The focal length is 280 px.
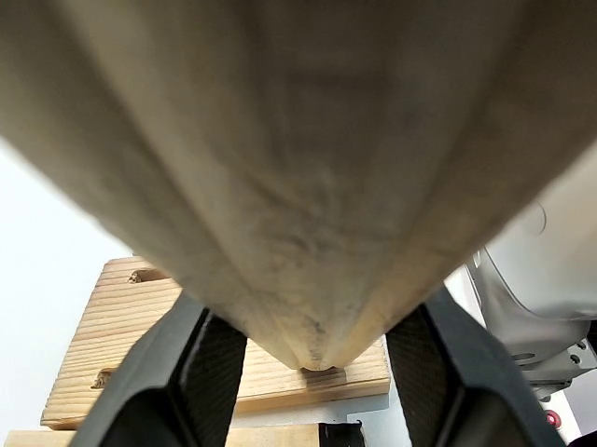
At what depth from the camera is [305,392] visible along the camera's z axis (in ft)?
0.516

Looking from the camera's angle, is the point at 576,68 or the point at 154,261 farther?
the point at 154,261

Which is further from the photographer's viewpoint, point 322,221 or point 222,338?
point 222,338

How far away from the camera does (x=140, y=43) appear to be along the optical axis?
3.0 cm

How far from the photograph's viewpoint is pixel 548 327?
0.226 meters

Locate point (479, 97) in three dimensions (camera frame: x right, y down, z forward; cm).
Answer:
(2.0, -1.7, 3.3)

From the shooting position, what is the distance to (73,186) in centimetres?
4.1

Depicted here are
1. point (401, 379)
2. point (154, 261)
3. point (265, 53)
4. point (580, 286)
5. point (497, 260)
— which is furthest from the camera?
point (497, 260)

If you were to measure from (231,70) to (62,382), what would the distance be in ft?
0.720

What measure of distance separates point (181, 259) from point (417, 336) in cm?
5.3

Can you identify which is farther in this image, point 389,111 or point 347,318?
point 347,318

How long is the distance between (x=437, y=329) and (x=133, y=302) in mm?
202

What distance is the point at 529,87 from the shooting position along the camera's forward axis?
32mm

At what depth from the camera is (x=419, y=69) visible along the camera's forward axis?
3.1 cm

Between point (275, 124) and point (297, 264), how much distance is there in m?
0.026

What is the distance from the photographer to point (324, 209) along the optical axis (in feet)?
0.140

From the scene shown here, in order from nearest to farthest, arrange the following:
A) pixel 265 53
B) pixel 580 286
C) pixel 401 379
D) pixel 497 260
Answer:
1. pixel 265 53
2. pixel 401 379
3. pixel 580 286
4. pixel 497 260

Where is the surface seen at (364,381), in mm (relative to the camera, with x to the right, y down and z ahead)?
(31, 75, 153)

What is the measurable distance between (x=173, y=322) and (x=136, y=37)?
0.176 feet

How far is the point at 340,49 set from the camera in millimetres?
30

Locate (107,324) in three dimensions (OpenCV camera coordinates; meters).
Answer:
(-0.132, 0.055, 0.187)

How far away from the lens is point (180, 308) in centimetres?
6.7

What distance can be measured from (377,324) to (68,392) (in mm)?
192
